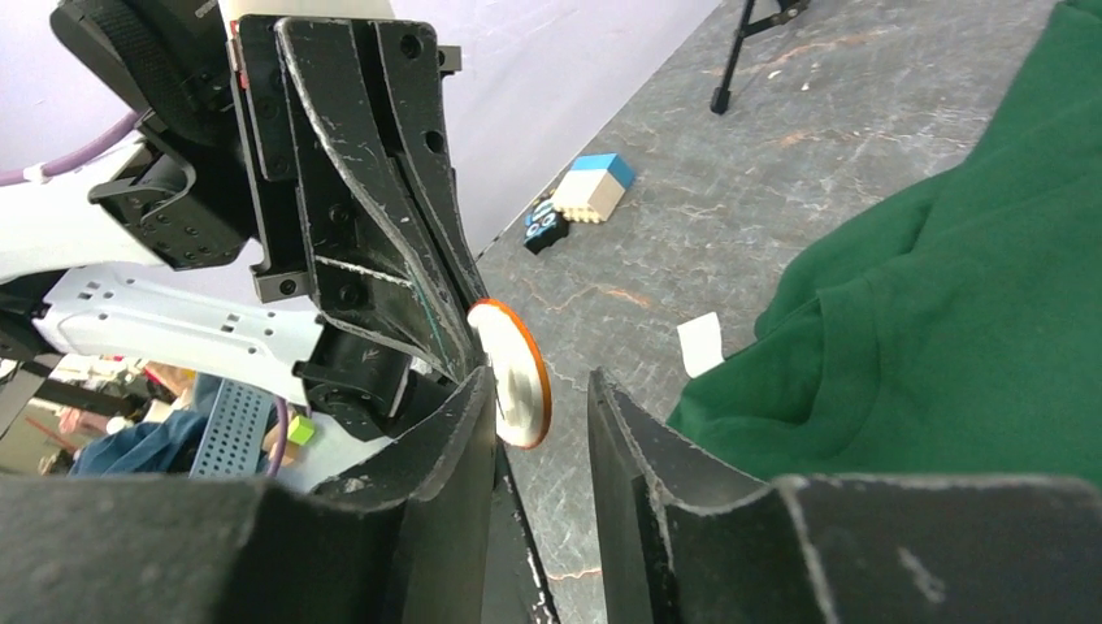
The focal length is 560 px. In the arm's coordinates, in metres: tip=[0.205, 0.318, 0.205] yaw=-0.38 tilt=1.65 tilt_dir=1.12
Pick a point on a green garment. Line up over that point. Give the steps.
Green garment: at (920, 367)
Spot straight below the gripper: (542, 376)
Error right in the picture ≈ 0.080 m
Error up in the picture ≈ 0.065 m
Picture right, in the arm's axes = (cos(yaw), sin(yaw)) = (cos(-0.38), sin(-0.38)) = (0.929, -0.371)
Picture up, in the arm's axes = (-sin(yaw), cos(yaw)) = (0.371, 0.929)
Move = error right × picture right + error up × picture up = 0.080 × (0.929, -0.371) + 0.065 × (0.371, 0.929) = (0.098, 0.031) m
Target = tip + move = (0.205, 0.318) + (0.098, 0.031) = (0.303, 0.349) m
Distance to move = √(0.098² + 0.031²) = 0.103 m
Already lined up (within 0.02 m)? 0.103 ≥ 0.02, so no
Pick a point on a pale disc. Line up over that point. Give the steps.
Pale disc: at (499, 328)
Spot straight below the gripper: (542, 376)
Error right in the picture ≈ -0.004 m
Error up in the picture ≈ 0.011 m
Picture right, in the arm's axes = (cos(yaw), sin(yaw)) = (cos(-0.38), sin(-0.38)) = (0.929, -0.371)
Picture up, in the arm's axes = (-sin(yaw), cos(yaw)) = (0.371, 0.929)
Move = error right × picture right + error up × picture up = -0.004 × (0.929, -0.371) + 0.011 × (0.371, 0.929) = (0.000, 0.012) m
Target = tip + move = (0.205, 0.318) + (0.000, 0.012) = (0.205, 0.330) m
Distance to move = √(0.000² + 0.012²) = 0.012 m
Already lined up (within 0.02 m)? 0.012 < 0.02, so yes
